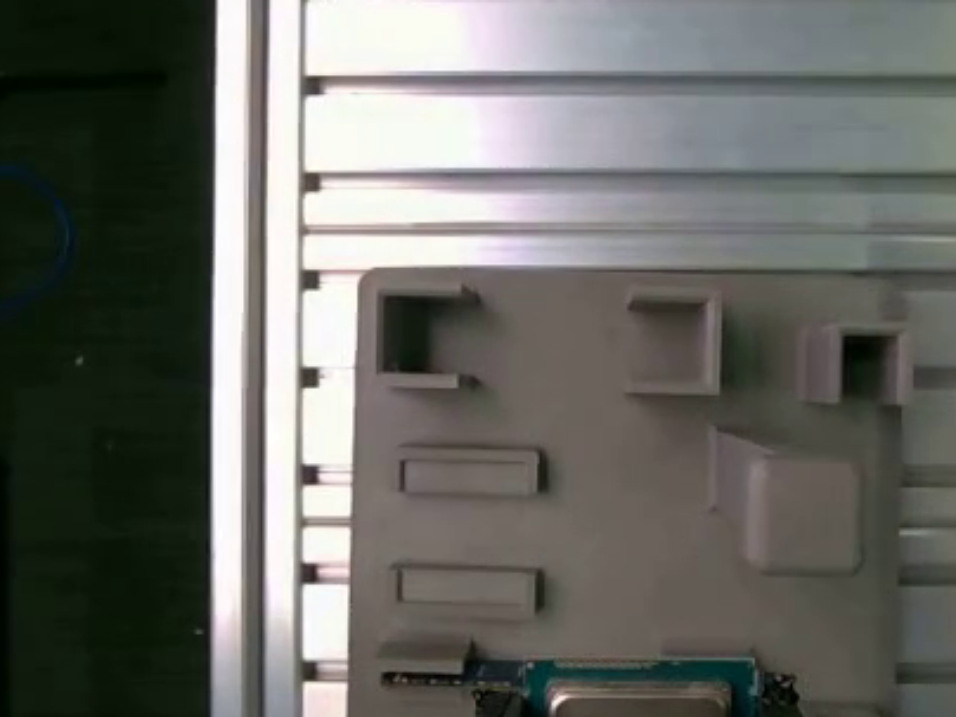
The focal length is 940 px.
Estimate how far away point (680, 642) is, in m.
0.369
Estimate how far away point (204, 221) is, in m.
1.223
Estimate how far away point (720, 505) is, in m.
0.357
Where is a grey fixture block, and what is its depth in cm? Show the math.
Location: (791, 505)
Edge pixels: (786, 450), (786, 573)
Apparent span = 573 - 450 = 123 px
Real span ≈ 3.1 cm
Distance from the camera = focal length * real span / apparent span = 940 * 3.1 / 123 = 23.7 cm
